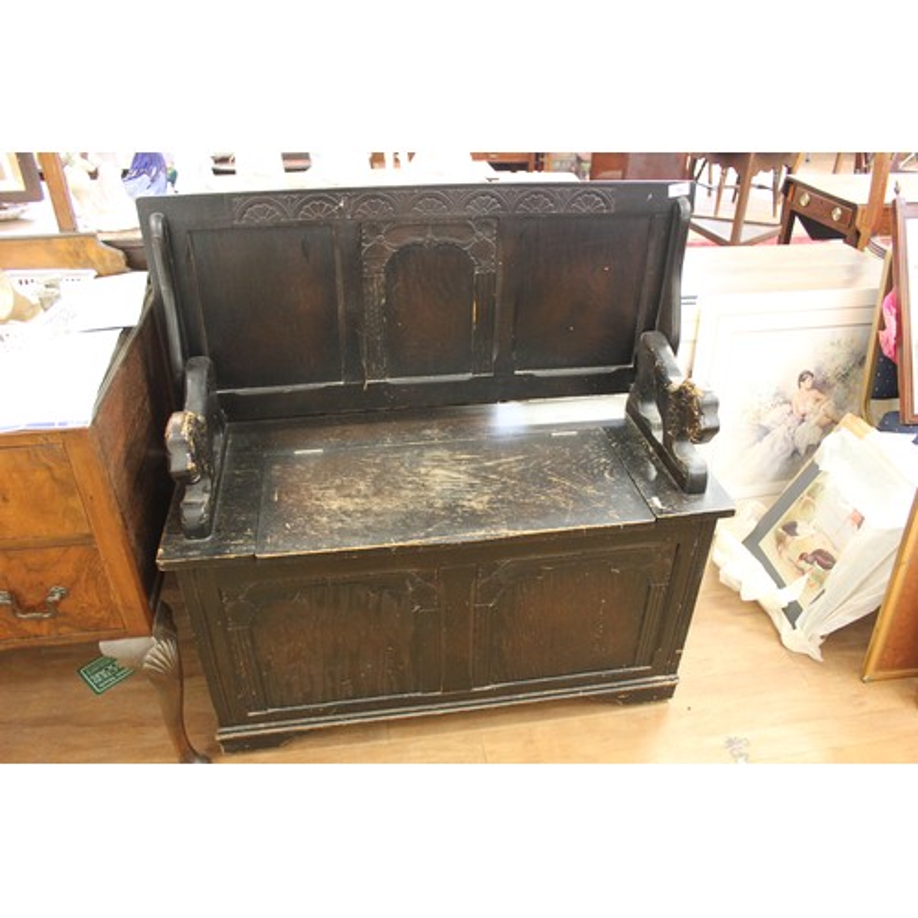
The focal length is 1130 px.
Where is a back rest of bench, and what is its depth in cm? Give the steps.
Location: (419, 292)
Edge pixels: (160, 298), (678, 281)
Apparent span = √((678 − 160)² + (298 − 281)²) = 518 px
Real span ≈ 98.6 cm
Depth = focal length × real span ÷ apparent span = 1130 × 98.6 ÷ 518 = 215.1 cm
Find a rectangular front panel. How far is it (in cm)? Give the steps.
Location: (436, 626)
Edge pixels: (201, 649), (682, 604)
Apparent span = √((682 − 201)² + (649 − 604)²) = 483 px
Real span ≈ 90.3 cm
Depth = focal length × real span ÷ apparent span = 1130 × 90.3 ÷ 483 = 211.3 cm
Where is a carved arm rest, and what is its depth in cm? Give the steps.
Location: (197, 448)
Edge pixels: (195, 537), (199, 357)
Apparent span = √((199 − 195)² + (537 − 357)²) = 180 px
Real span ≈ 31.1 cm
Depth = focal length × real span ÷ apparent span = 1130 × 31.1 ÷ 180 = 195.2 cm
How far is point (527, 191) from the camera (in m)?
2.077
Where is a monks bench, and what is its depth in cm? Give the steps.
Location: (430, 447)
Edge pixels: (155, 292), (694, 595)
Apparent span = √((694 − 155)² + (595 − 292)²) = 618 px
Real span ≈ 116.4 cm
Depth = focal length × real span ÷ apparent span = 1130 × 116.4 ÷ 618 = 212.8 cm
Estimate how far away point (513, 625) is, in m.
2.139
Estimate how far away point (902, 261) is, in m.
2.353
